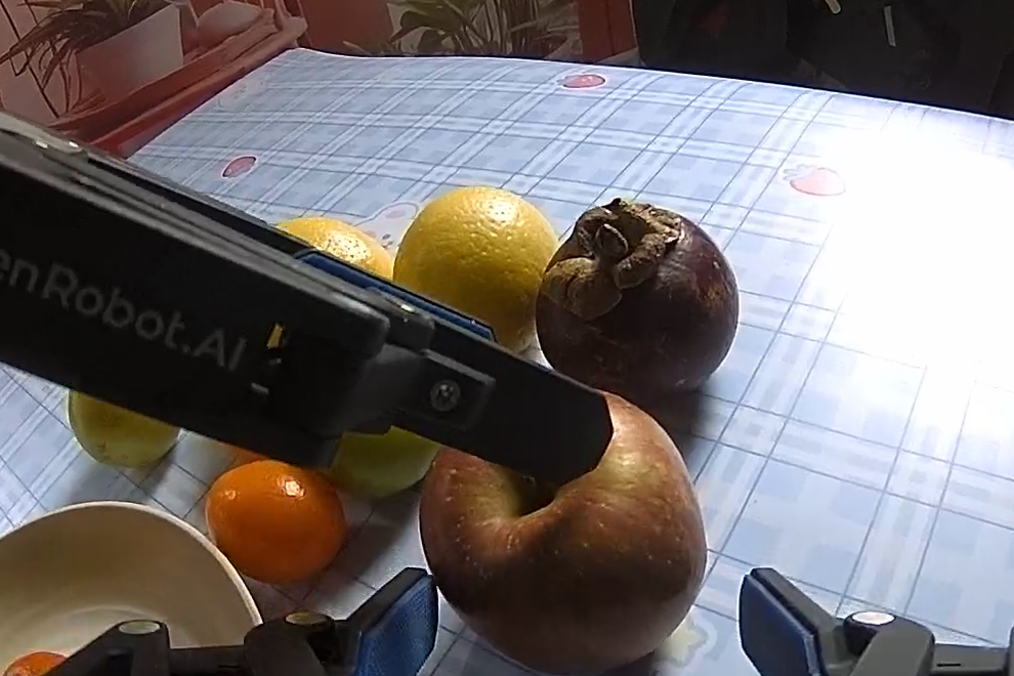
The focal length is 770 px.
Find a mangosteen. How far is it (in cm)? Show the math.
Pixel: (640, 298)
Endpoints: (548, 262), (732, 342)
Size in the image = √((732 - 548)² + (342 - 262)²) = 201 px
True size ≈ 5.6 cm
Depth = focal length × true size / size in the image = 770 × 5.6 / 201 = 21.5 cm
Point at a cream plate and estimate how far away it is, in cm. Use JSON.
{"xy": [45, 568], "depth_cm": 20.2}
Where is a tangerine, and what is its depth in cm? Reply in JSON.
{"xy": [275, 519], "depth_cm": 19.7}
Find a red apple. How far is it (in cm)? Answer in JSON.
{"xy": [563, 537], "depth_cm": 13.2}
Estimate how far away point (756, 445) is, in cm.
21.8
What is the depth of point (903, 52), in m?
0.786
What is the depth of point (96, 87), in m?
0.736
